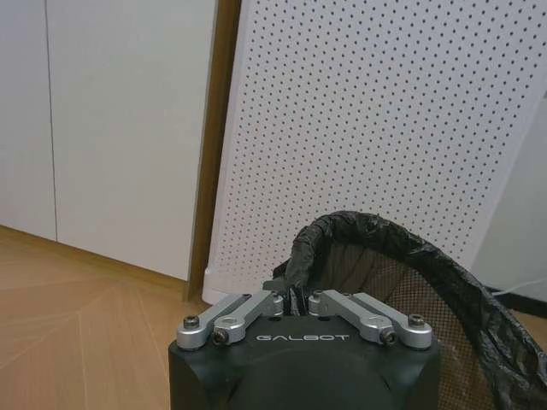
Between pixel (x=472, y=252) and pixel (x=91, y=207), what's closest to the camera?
pixel (x=472, y=252)
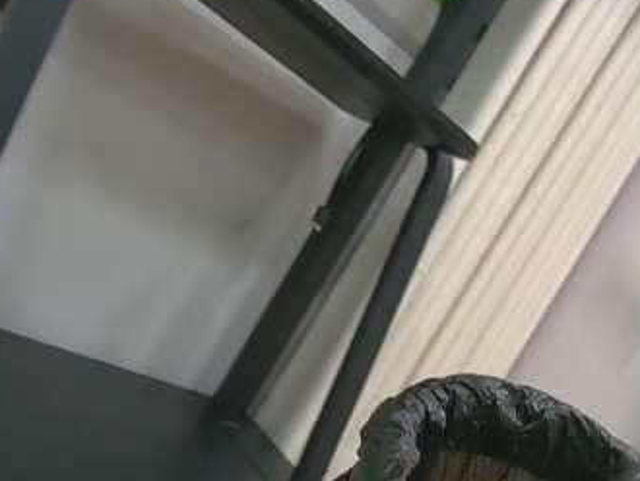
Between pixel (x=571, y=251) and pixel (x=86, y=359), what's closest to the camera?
pixel (x=86, y=359)
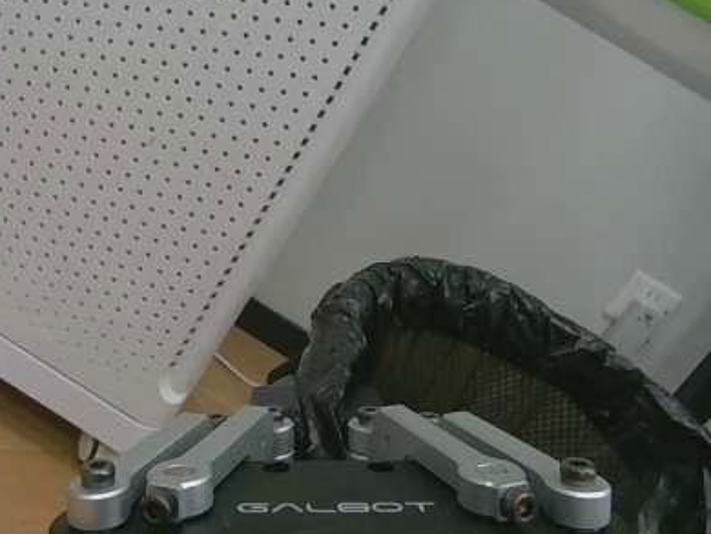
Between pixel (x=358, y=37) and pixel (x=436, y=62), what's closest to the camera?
pixel (x=358, y=37)
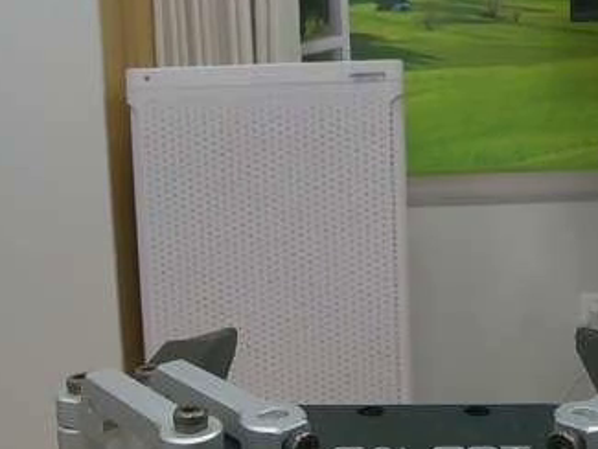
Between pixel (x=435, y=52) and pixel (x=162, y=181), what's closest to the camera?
pixel (x=162, y=181)
